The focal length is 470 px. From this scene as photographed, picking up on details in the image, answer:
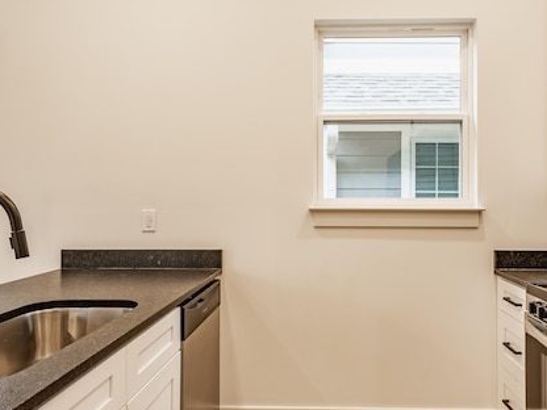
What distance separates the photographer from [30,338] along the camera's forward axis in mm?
1788

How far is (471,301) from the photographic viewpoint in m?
2.42

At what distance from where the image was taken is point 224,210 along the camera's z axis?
2.57 meters

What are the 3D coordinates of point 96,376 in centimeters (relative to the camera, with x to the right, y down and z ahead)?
(-43, 42, 122)

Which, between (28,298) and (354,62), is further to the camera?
(354,62)

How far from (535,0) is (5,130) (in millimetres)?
2897

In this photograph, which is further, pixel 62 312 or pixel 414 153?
pixel 414 153

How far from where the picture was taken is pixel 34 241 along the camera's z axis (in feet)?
8.82

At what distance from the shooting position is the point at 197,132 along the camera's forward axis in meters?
2.59

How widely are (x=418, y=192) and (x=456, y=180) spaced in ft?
0.72

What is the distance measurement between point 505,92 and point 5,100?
2.66 meters

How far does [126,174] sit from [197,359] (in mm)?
1086

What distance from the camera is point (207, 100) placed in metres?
2.58

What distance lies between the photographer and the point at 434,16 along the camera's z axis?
243 cm

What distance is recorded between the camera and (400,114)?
8.32ft

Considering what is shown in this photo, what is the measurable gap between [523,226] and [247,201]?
1463 millimetres

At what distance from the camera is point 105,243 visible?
8.68ft

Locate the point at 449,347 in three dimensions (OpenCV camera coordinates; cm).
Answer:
(93, 75, 243)

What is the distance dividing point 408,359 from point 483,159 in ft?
3.69

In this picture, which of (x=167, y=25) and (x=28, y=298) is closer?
(x=28, y=298)

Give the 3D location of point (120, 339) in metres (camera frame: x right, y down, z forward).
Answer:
(-0.40, 0.36, 1.32)
